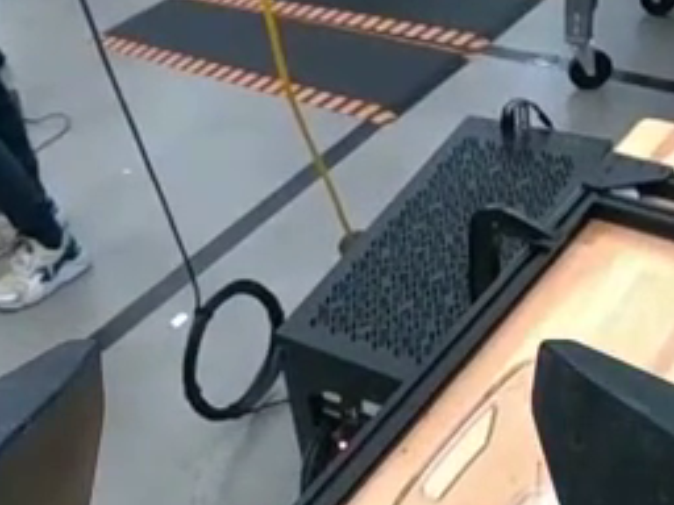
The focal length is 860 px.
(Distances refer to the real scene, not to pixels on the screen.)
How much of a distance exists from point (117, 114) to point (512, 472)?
2536 mm

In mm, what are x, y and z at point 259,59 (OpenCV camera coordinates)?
(-289, -705, 3094)

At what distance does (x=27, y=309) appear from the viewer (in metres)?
2.125

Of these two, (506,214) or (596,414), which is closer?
(596,414)

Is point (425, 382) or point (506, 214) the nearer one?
point (425, 382)

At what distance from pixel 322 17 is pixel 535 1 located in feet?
2.578

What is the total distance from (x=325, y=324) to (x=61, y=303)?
120.8cm

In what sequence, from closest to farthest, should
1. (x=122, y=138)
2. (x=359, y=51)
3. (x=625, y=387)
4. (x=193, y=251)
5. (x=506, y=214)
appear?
(x=625, y=387)
(x=506, y=214)
(x=193, y=251)
(x=122, y=138)
(x=359, y=51)

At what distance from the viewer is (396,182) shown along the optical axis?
94.15 inches

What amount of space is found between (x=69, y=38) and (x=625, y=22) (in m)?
2.139

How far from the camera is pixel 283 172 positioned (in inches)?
98.06

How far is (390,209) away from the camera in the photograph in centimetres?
131.3

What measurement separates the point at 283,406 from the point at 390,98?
1312 millimetres

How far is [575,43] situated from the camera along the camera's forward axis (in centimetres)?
262.1

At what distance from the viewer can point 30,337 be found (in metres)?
2.032

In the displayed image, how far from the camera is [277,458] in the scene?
5.516ft

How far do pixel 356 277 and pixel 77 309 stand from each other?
1.137 meters

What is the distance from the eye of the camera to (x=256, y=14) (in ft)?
11.216

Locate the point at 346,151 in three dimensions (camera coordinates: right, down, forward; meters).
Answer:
(0.020, -0.300, 2.547)

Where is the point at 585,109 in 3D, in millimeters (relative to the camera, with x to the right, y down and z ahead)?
(712, -417, 2568)

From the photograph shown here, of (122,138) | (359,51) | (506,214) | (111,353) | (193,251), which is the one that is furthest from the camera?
(359,51)

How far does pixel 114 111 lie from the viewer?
2.913m

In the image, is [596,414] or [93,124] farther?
[93,124]
